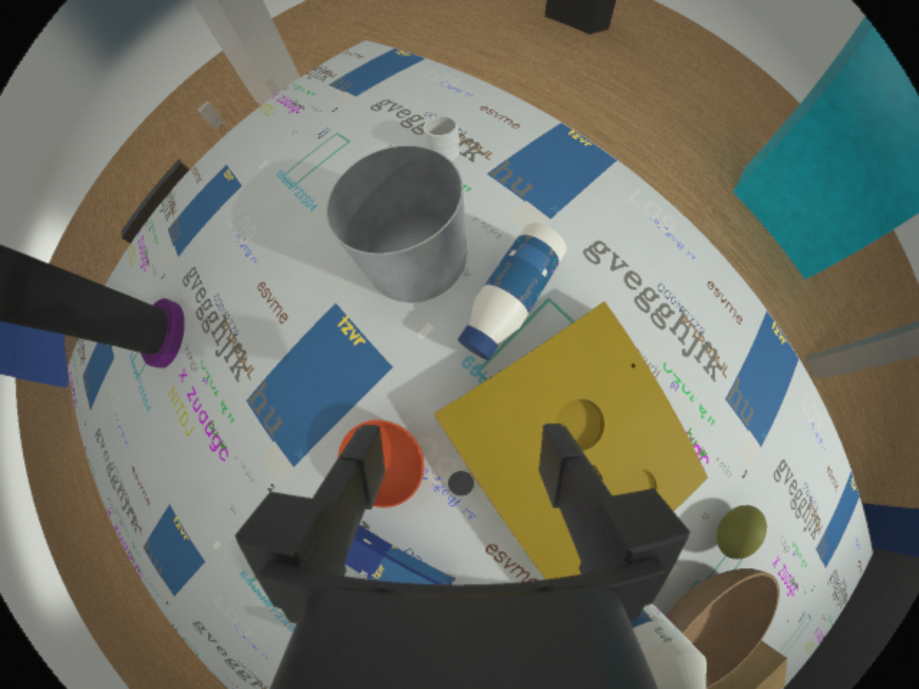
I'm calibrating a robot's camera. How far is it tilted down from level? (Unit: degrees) 78
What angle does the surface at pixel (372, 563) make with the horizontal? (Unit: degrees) 0
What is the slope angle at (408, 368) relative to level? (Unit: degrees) 0
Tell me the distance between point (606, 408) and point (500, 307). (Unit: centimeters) 11.5
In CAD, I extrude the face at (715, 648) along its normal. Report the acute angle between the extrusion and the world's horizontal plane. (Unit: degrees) 33
